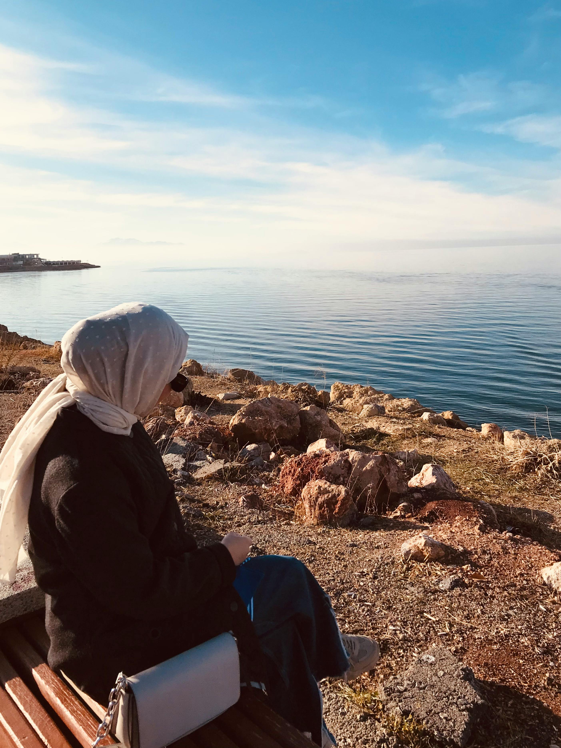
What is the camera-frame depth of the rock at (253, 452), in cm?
596.9
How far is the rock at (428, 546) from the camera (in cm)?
376.6
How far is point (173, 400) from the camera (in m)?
8.219
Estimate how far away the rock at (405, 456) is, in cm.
597.3
